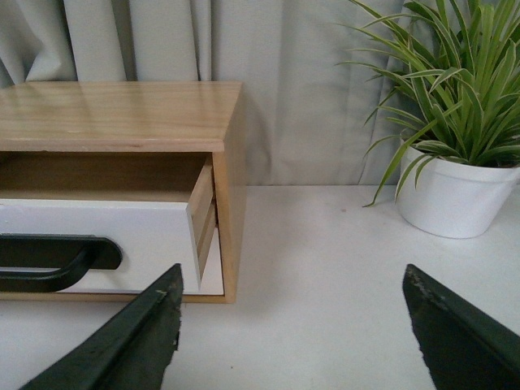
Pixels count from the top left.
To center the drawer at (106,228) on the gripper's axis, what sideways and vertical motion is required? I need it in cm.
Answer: 11.4 centimetres to the left / 5.9 centimetres down
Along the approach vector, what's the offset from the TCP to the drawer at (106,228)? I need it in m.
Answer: 0.105 metres
